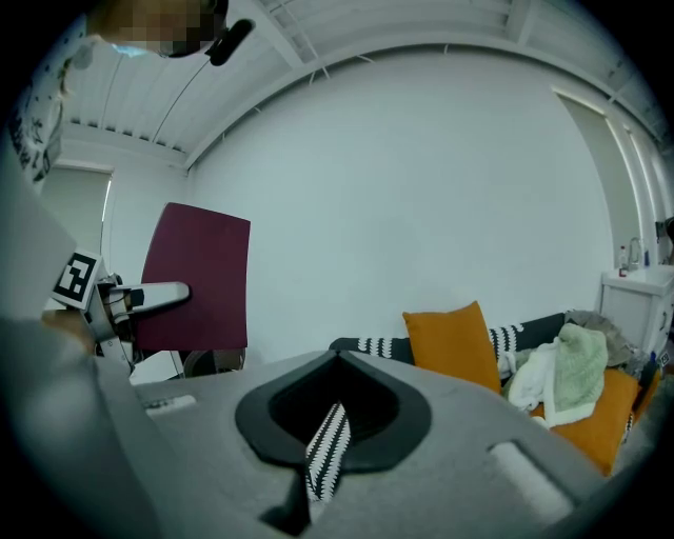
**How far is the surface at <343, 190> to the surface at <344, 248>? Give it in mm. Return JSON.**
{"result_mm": 339}

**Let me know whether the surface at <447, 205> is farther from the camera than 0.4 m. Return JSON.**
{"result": true}

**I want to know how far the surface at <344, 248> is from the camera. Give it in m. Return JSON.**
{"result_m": 0.861}

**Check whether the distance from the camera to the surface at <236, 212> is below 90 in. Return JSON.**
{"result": true}

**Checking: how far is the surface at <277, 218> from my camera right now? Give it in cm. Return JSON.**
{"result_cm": 102.3}

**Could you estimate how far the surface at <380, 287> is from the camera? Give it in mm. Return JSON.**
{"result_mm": 802}

